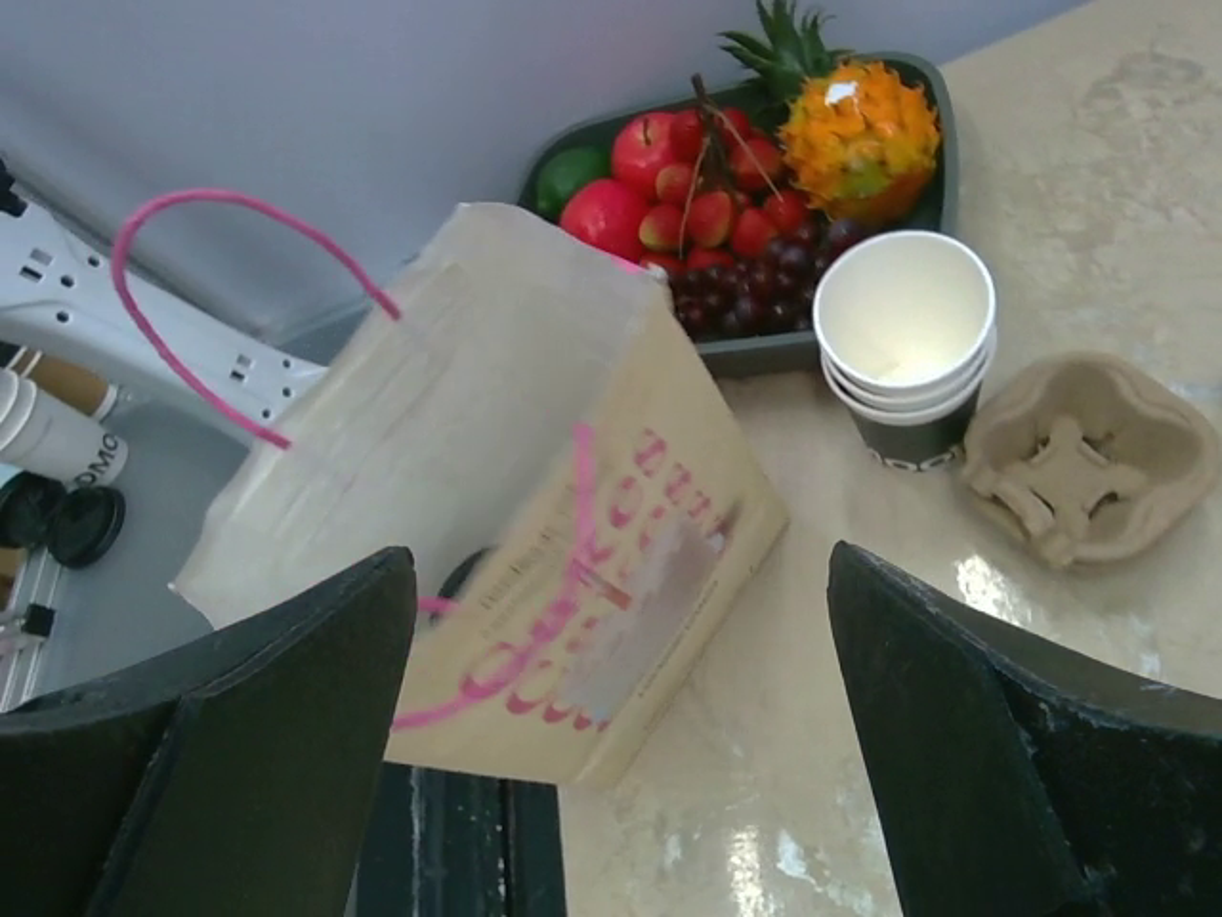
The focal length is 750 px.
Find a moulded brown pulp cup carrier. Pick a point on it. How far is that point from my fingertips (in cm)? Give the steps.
Where the fingertips would meet: at (619, 560), depth ≈ 14.9 cm
Moulded brown pulp cup carrier: at (1089, 459), depth ≈ 42.2 cm
Forward = object depth − fingertip depth = 42.2 − 14.9 = 27.3 cm
Right of the fingertips ≈ 26.4 cm
Down from the fingertips ≈ -2.4 cm
Distance = √(forward² + right² + down²) = √(27.3² + 26.4² + (-2.4)²) = 38.1 cm
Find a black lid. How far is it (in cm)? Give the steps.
Pixel: (86, 524)
Edge pixels: (68, 566), (103, 487)
Apparent size = √((103 − 68)² + (566 − 487)²) = 86 px
Actual size ≈ 8.6 cm
Distance from the camera = focal length × actual size / apparent size = 750 × 8.6 / 86 = 75.0 cm
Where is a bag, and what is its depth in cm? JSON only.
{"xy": [524, 405], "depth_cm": 38.6}
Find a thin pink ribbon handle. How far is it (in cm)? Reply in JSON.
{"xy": [121, 268], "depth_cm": 39.7}
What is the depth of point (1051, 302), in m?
0.488
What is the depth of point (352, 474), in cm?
35.6
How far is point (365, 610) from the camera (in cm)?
12.0
